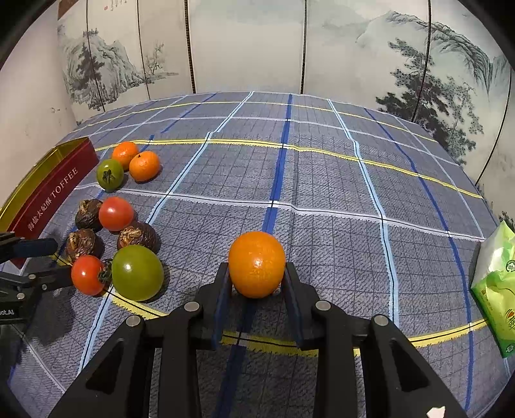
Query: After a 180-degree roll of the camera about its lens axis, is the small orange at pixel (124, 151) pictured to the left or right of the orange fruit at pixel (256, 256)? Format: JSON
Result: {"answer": "right"}
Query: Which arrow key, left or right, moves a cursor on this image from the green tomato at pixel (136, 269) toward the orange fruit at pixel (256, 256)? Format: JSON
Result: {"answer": "right"}
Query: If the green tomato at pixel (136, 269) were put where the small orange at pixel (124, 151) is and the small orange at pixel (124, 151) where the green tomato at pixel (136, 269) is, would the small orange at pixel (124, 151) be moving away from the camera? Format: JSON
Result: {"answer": "no"}
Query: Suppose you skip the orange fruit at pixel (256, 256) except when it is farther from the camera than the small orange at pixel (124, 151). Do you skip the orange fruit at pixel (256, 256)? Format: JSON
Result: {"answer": "yes"}
